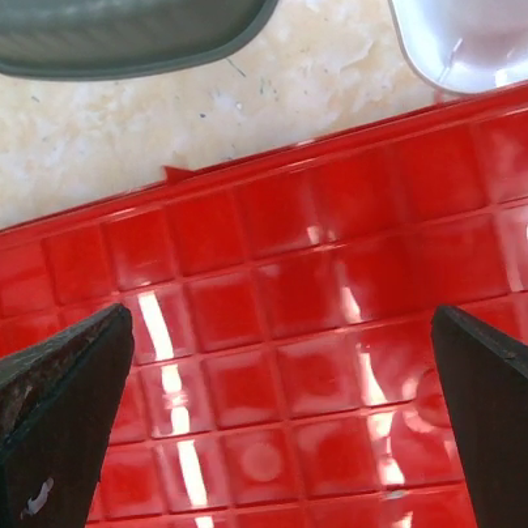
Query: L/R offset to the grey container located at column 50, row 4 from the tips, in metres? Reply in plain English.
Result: I need to move sideways to line up with the grey container located at column 50, row 4, and the move is 0.141 m left.
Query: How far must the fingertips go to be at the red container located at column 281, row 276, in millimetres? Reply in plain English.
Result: Right now, the red container located at column 281, row 276 is 101 mm from the gripper tips.
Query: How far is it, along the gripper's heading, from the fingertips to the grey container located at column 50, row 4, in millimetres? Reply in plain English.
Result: Along where the gripper points, the separation between its tips and the grey container located at column 50, row 4 is 220 mm.
